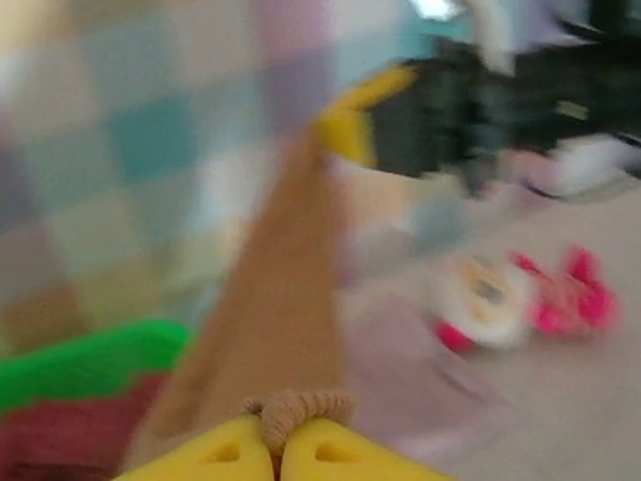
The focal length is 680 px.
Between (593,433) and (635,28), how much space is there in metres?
0.495

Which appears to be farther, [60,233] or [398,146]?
[60,233]

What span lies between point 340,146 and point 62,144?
38.6cm

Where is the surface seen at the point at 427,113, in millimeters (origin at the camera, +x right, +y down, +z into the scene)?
(58, -69, 367)

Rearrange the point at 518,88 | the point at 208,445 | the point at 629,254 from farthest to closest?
the point at 629,254 > the point at 518,88 > the point at 208,445

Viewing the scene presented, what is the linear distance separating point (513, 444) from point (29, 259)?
0.540 m

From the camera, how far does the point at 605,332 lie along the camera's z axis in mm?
814

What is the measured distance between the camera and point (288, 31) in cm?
70.8

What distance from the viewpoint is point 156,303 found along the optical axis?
81.1 centimetres

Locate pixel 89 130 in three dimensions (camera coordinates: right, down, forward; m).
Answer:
(-0.233, -0.111, 0.660)

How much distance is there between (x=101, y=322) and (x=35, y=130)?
0.256 metres

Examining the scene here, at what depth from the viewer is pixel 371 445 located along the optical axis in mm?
82

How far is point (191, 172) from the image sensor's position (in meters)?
0.739

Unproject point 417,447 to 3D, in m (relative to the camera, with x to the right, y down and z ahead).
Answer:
(0.095, 0.206, 0.691)

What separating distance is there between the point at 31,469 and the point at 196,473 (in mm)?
714

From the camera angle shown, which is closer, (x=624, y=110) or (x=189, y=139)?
(x=624, y=110)

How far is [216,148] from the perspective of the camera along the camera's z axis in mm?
739

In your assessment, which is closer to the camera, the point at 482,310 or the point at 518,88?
the point at 518,88

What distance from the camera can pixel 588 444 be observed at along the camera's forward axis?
0.703m

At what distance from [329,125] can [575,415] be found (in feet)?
1.650

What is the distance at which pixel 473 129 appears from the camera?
14.30 inches

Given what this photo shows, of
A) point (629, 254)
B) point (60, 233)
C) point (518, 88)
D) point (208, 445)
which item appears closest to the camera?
point (208, 445)

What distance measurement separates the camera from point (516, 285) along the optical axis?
788 mm
